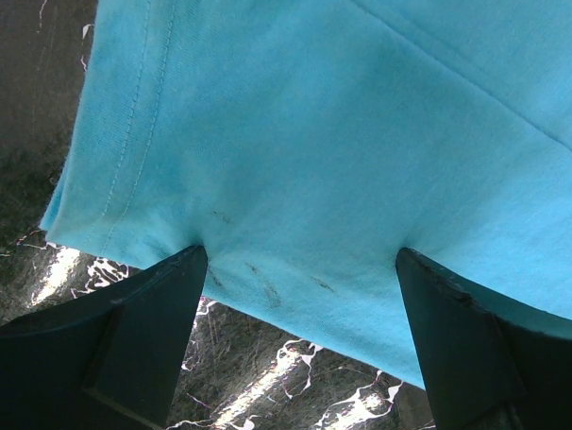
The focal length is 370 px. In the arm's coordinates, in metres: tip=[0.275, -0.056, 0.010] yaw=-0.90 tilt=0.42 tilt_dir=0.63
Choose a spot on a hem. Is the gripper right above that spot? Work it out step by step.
Hem: at (138, 123)
Spot straight below the gripper: (298, 259)
Offset right in the picture ≈ -0.055 m
Offset up in the picture ≈ 0.054 m
Picture right, in the arm's axes = (cos(yaw), sin(yaw)) = (cos(-0.90), sin(-0.90)) = (0.622, -0.783)
Picture up, in the arm's axes = (-sin(yaw), cos(yaw)) = (0.783, 0.622)
Move = offset right × picture right + offset up × picture up = -0.055 × (0.622, -0.783) + 0.054 × (0.783, 0.622) = (0.008, 0.077) m
Target = tip + move = (0.275, -0.056) + (0.008, 0.077) = (0.283, 0.021) m
Distance to move = √(0.008² + 0.077²) = 0.077 m
Lined up (within 0.02 m)? 0.077 ≥ 0.02, so no
